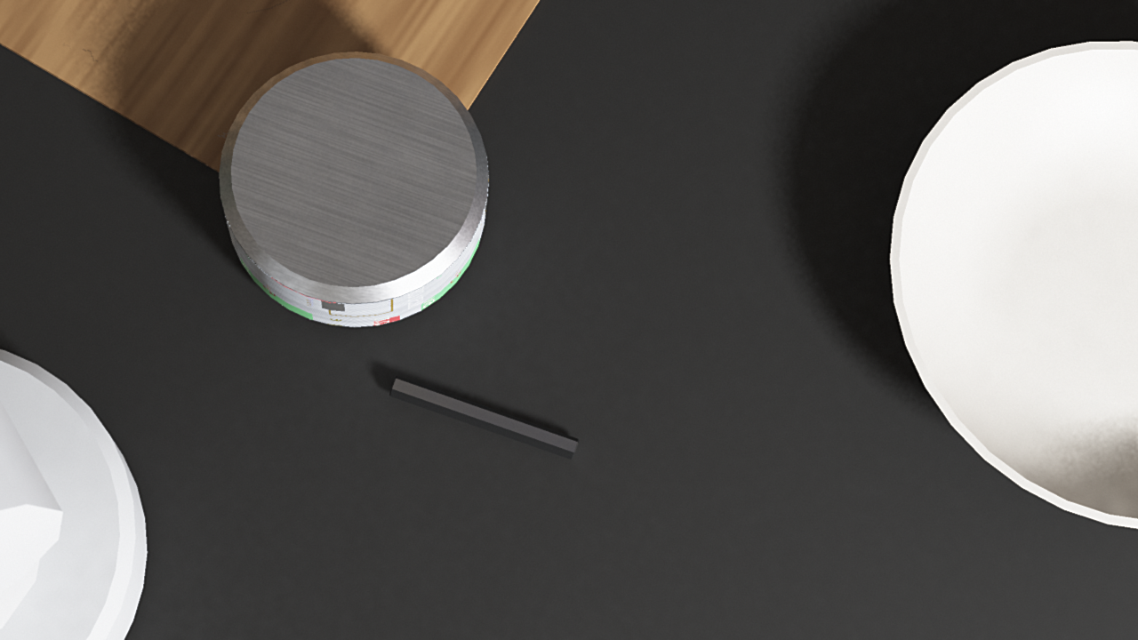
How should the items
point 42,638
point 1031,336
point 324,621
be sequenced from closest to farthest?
1. point 42,638
2. point 324,621
3. point 1031,336

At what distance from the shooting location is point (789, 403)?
634 mm

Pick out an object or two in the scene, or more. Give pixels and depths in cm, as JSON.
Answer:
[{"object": "can", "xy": [354, 188], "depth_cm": 60.3}]

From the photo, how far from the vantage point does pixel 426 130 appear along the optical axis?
0.61 metres

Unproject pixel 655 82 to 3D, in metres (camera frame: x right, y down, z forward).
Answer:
(0.030, -0.082, 0.662)

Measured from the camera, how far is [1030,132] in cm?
65.4

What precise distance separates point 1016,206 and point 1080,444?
0.09 metres

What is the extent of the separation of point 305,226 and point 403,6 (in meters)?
0.10

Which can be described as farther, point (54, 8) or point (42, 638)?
point (54, 8)

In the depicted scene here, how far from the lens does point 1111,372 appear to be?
0.64 meters

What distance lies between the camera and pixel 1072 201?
65.8 centimetres

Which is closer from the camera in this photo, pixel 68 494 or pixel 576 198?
pixel 68 494

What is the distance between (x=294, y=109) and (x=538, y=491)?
14.4cm

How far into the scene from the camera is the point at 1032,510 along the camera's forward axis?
2.068ft

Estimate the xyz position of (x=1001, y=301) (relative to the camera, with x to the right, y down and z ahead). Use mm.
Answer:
(145, -6, 646)

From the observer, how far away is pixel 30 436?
57.5 cm

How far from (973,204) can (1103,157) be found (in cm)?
5.2

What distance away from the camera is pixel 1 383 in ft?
1.90
